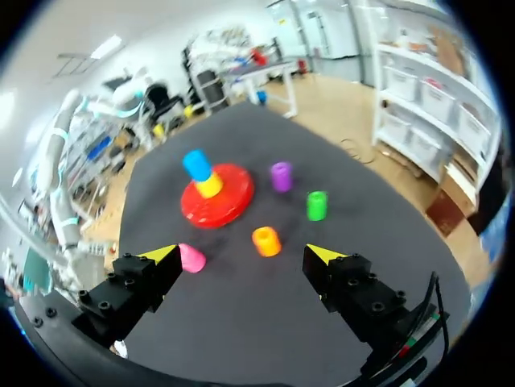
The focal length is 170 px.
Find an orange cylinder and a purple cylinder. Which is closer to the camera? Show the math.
Orange cylinder: pixel (265, 238), depth ≈ 24.9 cm
Purple cylinder: pixel (282, 169), depth ≈ 32.4 cm
Comparison: 24.9 < 32.4
Closer: orange cylinder
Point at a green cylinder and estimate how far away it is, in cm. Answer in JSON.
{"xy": [317, 199], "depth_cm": 25.6}
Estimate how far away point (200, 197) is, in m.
0.378
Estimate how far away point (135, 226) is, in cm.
42.1
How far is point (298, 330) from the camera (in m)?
0.175
